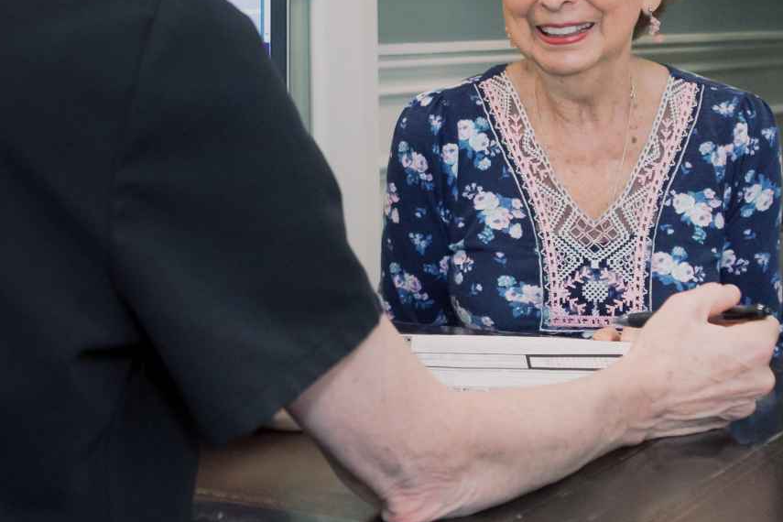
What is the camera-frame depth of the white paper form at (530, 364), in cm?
133.8
